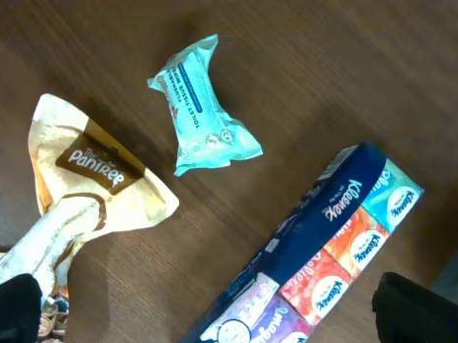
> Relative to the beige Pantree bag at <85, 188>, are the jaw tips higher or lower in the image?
lower
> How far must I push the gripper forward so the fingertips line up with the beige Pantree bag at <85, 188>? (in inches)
6 inches
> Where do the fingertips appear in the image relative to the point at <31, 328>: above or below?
above
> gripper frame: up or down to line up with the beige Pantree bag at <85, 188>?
down
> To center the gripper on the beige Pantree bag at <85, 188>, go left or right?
left
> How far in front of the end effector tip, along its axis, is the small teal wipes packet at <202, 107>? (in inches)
8 inches
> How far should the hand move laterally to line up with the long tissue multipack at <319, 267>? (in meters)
right: 0.08 meters
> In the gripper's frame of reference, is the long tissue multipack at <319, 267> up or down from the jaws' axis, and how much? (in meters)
down: 0.12 meters
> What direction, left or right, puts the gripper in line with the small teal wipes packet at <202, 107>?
left
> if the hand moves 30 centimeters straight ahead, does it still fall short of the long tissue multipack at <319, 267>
no
